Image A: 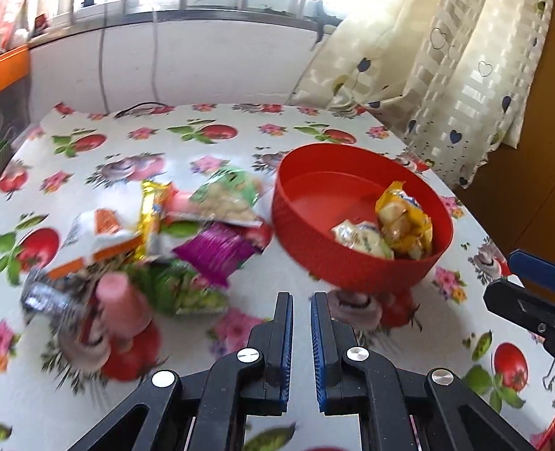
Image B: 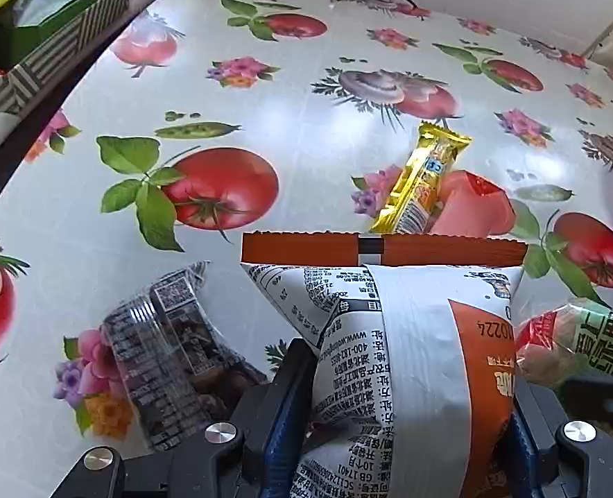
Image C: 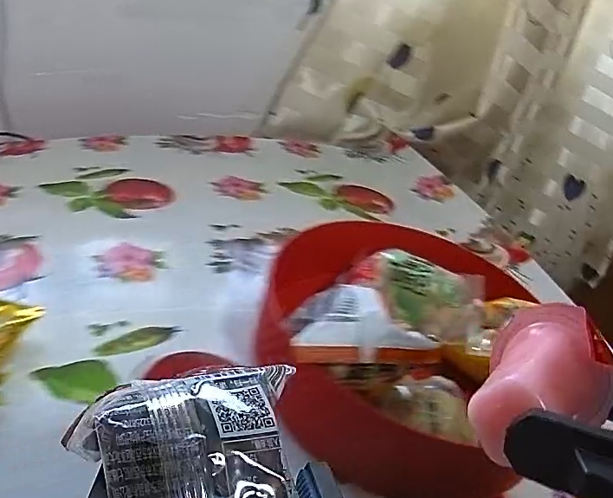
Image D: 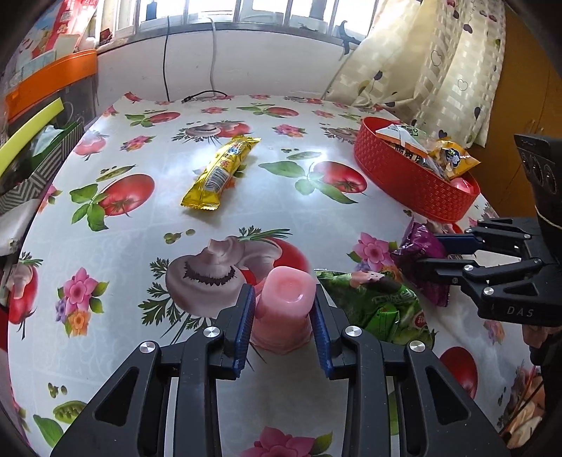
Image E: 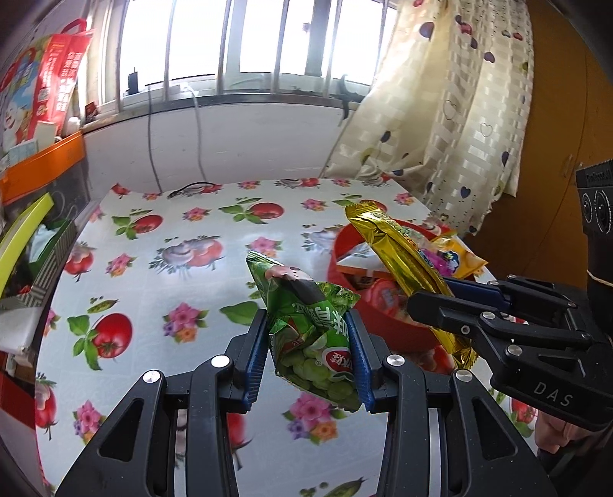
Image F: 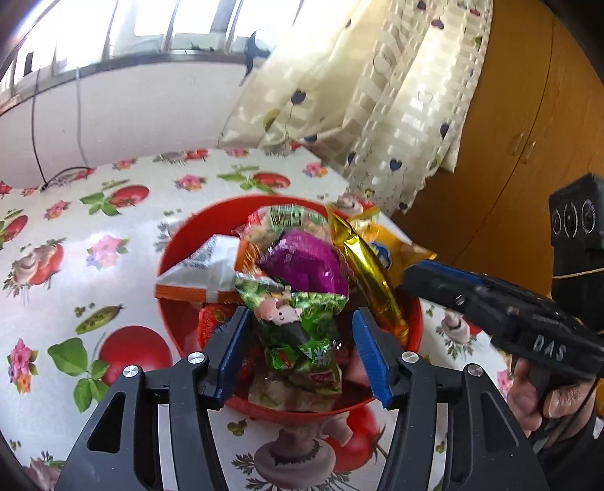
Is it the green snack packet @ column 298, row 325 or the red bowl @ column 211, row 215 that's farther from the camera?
That's the red bowl.
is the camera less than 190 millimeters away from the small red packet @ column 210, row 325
Yes.
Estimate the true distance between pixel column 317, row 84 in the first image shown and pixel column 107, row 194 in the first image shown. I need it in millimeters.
Straight line: 537 millimeters.
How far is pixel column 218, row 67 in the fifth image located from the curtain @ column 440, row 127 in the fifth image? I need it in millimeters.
About 564 millimeters, straight-line.
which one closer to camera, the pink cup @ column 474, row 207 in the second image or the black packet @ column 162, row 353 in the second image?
The black packet is closer.
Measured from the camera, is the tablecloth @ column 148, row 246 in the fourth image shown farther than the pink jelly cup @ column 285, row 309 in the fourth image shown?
Yes.
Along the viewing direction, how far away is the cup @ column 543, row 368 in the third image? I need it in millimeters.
Roughly 135 millimeters from the viewpoint.
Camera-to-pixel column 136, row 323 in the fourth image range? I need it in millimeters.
Pixel column 136, row 323 in the fourth image sits about 108 millimeters away.
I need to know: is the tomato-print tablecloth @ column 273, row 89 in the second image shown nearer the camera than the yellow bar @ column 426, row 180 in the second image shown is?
No.
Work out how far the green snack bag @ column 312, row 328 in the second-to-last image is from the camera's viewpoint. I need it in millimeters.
Approximately 96 millimeters.
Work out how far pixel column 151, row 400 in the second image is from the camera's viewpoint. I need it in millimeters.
Roughly 142 millimeters from the viewpoint.
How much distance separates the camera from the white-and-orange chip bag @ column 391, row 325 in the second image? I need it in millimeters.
Depth: 84 millimeters.
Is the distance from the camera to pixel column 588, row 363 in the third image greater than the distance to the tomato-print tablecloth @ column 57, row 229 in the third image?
No.
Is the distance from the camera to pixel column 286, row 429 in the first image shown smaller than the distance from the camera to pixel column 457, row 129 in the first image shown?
Yes.
